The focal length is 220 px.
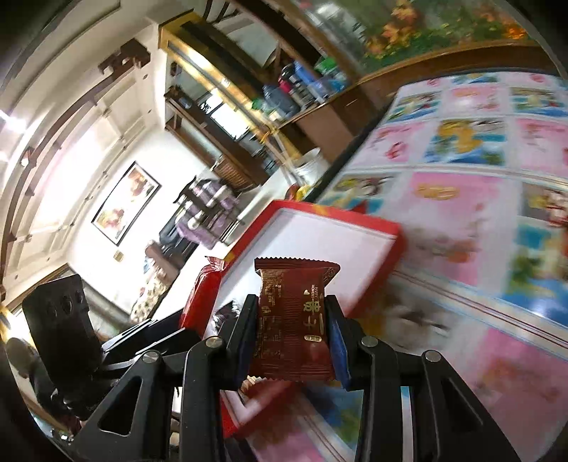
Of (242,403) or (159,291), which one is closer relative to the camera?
(242,403)

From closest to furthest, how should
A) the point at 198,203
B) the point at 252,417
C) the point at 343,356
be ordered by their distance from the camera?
the point at 343,356 < the point at 252,417 < the point at 198,203

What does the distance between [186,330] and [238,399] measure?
0.422 ft

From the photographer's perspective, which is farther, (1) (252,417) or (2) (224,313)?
(2) (224,313)

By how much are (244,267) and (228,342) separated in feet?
0.937

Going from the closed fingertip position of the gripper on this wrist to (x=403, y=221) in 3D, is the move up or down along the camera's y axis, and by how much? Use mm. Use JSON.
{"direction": "up", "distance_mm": 61}

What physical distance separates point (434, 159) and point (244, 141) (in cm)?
395.5

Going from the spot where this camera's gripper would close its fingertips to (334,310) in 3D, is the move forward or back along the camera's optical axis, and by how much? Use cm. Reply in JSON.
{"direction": "back", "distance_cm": 2.6}

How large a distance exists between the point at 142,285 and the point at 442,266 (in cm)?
521.7

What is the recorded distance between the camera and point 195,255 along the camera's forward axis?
3.799 m

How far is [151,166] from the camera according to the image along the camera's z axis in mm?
3967

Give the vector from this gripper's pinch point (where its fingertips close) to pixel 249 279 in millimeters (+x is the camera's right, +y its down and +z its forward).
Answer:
(-64, 17, 202)

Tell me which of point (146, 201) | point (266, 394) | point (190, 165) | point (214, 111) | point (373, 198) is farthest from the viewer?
point (190, 165)

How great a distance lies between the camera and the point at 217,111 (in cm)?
347.5

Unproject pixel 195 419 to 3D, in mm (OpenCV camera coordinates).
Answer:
(-26, 47, 41)

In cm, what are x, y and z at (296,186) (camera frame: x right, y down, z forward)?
(6.8, -63.4, 232.9)

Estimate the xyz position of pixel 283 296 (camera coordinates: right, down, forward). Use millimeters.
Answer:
(-3, 27, 111)

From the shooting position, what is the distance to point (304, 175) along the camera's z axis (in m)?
1.947

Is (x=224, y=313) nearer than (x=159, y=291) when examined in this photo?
Yes

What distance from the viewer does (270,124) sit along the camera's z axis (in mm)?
1819

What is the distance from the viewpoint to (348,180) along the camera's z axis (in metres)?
0.345

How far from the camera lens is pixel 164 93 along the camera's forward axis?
2603 millimetres

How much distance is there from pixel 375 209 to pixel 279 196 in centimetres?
265.3

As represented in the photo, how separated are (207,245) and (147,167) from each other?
264.5cm

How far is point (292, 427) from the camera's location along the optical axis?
0.143 metres

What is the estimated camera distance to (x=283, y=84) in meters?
1.518

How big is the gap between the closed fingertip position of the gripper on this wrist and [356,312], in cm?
7.1
